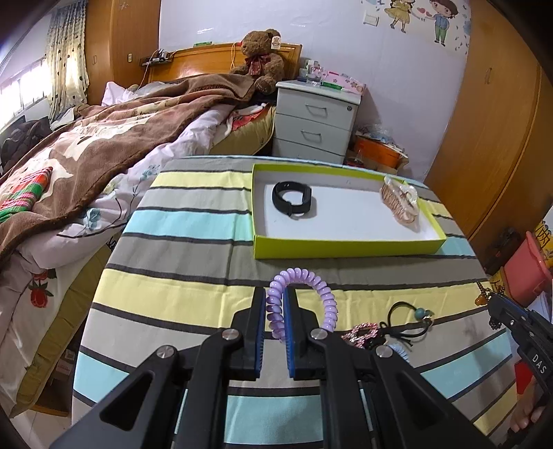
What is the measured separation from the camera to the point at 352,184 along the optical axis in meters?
0.335

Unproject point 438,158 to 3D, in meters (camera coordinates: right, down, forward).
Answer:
(1.069, -0.512, 0.994)

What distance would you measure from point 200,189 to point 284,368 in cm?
26.3

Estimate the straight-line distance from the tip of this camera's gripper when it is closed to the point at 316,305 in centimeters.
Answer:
8.3

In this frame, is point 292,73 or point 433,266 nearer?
point 433,266

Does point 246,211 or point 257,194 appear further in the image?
point 257,194

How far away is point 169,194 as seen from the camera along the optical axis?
28.7cm

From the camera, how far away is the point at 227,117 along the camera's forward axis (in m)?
0.802

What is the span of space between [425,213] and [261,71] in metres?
1.093

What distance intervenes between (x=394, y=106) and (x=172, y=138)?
1.291 meters

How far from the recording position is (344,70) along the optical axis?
0.979 m

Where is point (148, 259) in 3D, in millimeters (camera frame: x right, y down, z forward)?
(-140, 25, 208)

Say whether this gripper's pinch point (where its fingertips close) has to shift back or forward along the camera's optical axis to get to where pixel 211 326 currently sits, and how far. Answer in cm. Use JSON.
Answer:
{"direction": "forward", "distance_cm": 4.0}

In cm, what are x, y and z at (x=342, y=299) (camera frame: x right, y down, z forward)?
(7.0, 6.2, 20.2)

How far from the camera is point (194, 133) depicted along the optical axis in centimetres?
56.6

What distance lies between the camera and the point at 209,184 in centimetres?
31.1

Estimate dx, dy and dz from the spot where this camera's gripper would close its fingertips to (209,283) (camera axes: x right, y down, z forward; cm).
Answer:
(-6.2, 1.0, 6.9)

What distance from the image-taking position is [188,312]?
0.579 ft

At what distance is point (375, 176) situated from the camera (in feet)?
1.075

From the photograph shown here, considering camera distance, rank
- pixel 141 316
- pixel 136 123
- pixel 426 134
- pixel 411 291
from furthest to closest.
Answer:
1. pixel 426 134
2. pixel 136 123
3. pixel 411 291
4. pixel 141 316

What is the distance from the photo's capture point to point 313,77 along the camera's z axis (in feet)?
2.944

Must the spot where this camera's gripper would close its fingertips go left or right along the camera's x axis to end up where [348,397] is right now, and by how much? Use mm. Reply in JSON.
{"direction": "right", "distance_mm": 21}

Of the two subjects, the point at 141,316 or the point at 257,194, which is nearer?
the point at 141,316

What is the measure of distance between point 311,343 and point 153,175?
1.701ft

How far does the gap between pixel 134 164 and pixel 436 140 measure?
162.8 centimetres

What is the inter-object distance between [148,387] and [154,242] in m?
0.210

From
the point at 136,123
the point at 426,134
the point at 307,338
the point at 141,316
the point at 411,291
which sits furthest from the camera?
the point at 426,134
